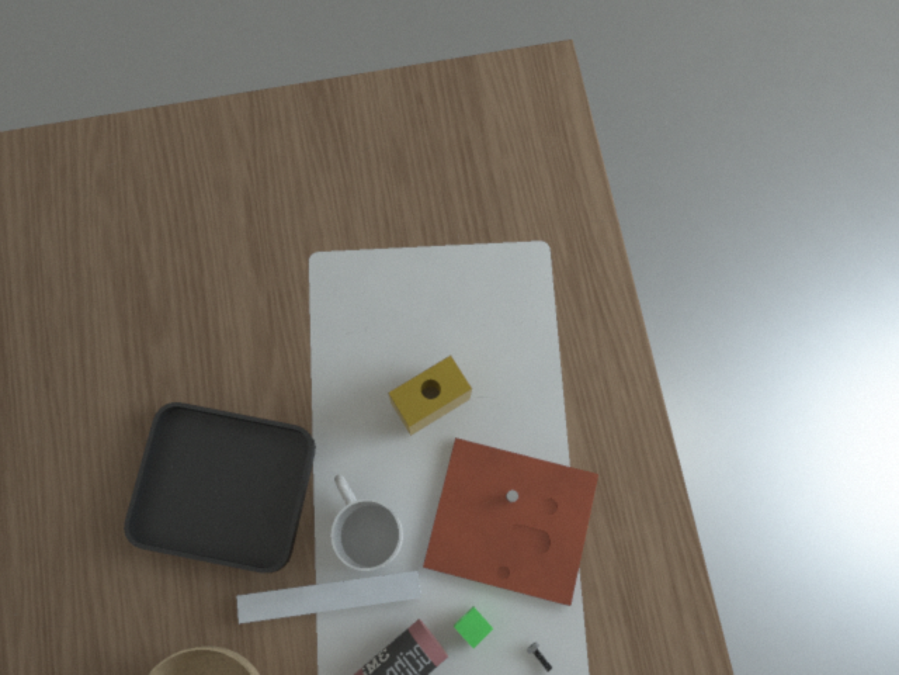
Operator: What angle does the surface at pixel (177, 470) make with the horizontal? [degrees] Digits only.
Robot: 0
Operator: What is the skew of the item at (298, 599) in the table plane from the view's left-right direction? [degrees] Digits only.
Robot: 8
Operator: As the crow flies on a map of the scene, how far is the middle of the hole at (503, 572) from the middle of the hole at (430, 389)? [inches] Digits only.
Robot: 8.2
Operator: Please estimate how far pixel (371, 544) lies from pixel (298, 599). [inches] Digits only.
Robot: 3.8
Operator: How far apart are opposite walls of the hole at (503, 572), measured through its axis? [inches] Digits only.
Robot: 0.6
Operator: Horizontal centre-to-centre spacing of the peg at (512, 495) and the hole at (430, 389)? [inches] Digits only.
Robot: 5.6
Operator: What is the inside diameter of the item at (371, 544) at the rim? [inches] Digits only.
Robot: 2.7
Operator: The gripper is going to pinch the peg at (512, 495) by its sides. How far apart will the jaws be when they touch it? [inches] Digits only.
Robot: 0.5
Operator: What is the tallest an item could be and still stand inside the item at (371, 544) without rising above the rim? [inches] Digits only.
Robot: 2.8
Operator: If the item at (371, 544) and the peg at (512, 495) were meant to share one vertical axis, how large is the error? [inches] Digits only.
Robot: 6.4
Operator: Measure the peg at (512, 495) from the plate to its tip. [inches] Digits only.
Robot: 0.8
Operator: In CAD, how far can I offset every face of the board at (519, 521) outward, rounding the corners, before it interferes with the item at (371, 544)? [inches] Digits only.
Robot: 1.1
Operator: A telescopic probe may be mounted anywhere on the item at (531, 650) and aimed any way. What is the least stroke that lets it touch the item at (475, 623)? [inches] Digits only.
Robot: 1.7
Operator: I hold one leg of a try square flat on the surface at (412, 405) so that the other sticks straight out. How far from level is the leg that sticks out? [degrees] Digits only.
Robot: 90
